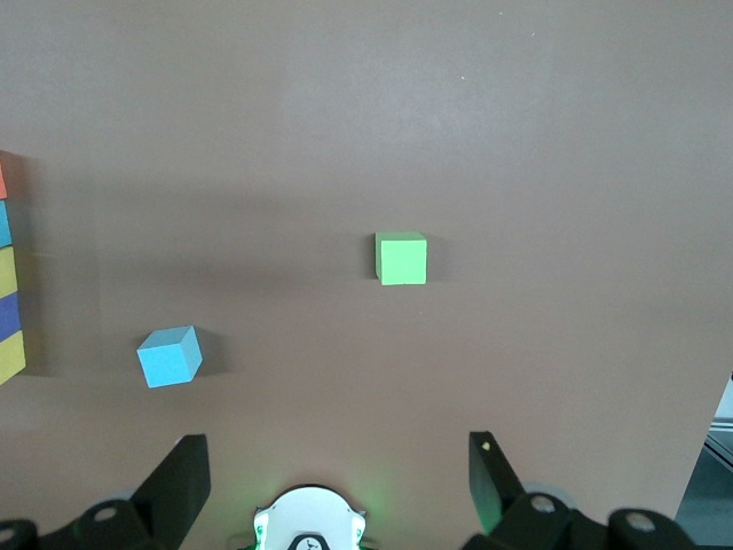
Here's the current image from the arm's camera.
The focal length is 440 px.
If the wrist rolled 180 degrees so the camera is upside down, would the green cube @ column 401, row 251 show up to the right or left of the blue block @ column 168, row 354?
A) left
B) right
-> A) left
In a mirror-image copy of this picture, where would the blue block @ column 168, row 354 be relative to the green cube @ column 401, row 251: right or left?
A) left
B) right
-> B) right
If the robot must leave behind whichever item appears nearer the bottom of the photo, which of the blue block @ column 168, row 354 or the green cube @ column 401, row 251 does it take?
A) the blue block
B) the green cube
-> B) the green cube
